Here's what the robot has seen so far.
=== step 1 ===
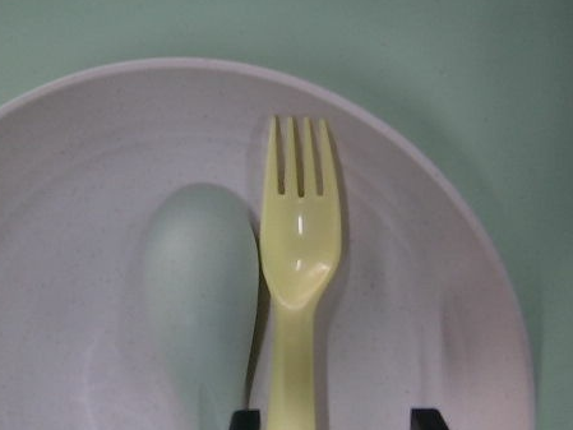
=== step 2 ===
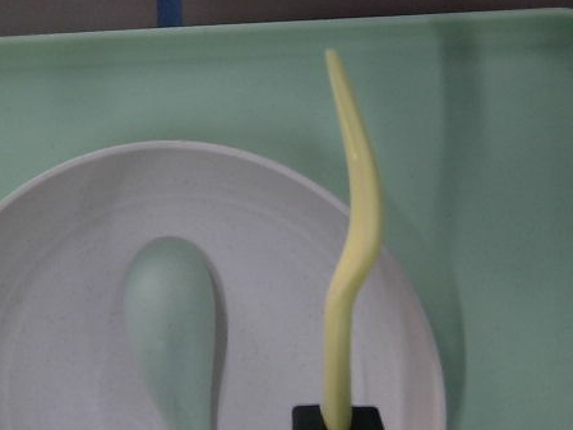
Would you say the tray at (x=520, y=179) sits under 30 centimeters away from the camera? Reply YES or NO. YES
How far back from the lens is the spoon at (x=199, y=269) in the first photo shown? About 17.2 centimeters
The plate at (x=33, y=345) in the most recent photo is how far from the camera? About 23.9 centimeters
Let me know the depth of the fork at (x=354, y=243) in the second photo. About 17.9 centimeters
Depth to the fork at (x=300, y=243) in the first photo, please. About 18.0 centimeters
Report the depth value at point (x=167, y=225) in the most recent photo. About 23.5 centimeters
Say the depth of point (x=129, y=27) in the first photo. About 19.3 centimeters
